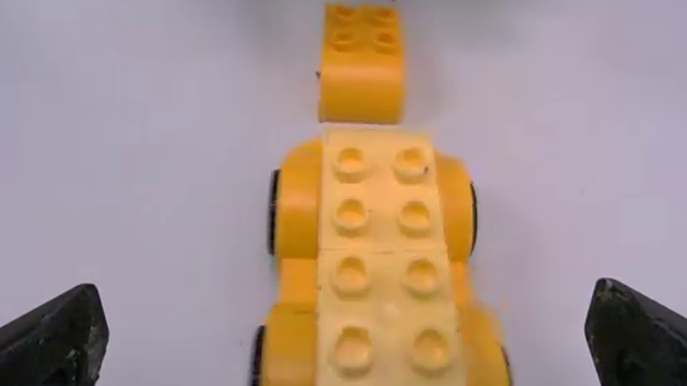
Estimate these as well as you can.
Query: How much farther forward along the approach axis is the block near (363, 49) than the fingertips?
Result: 11.4 centimeters.
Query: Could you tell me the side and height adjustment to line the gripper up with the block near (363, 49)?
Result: 0.6 centimeters to the right; 1.7 centimeters up.
